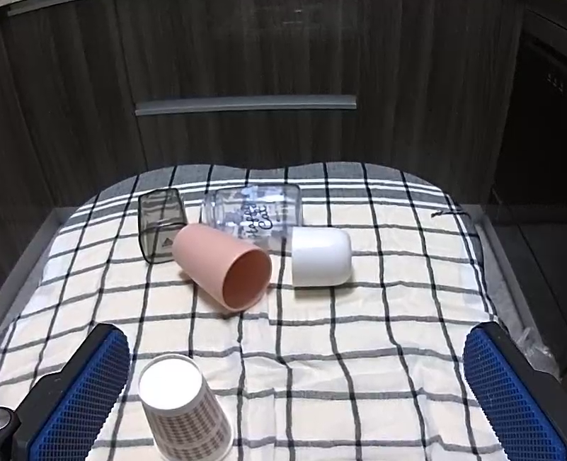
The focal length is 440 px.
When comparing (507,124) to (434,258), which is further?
(507,124)

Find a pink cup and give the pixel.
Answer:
[223,265]

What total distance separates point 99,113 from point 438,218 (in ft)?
3.122

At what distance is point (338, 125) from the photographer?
3.592ft

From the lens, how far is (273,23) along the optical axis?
935 mm

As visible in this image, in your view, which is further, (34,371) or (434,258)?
(434,258)

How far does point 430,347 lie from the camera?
41.9cm

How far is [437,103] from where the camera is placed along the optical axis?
103.2 centimetres

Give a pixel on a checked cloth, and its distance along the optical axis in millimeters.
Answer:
(361,428), 357 millimeters

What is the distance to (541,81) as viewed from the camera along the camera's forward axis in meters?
0.791

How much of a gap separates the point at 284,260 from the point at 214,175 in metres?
0.230

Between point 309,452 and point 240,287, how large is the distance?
20.5 cm

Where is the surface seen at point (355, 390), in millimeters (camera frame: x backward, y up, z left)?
(-389, -152, -67)

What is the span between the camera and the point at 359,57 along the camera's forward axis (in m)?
0.975

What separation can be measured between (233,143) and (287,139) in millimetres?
147

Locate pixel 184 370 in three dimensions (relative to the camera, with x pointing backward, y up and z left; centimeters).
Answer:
(-31.3, -10.6, 7.5)

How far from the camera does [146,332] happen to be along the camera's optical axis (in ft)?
1.493

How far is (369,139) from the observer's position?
43.89 inches

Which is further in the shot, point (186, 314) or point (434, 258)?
point (434, 258)
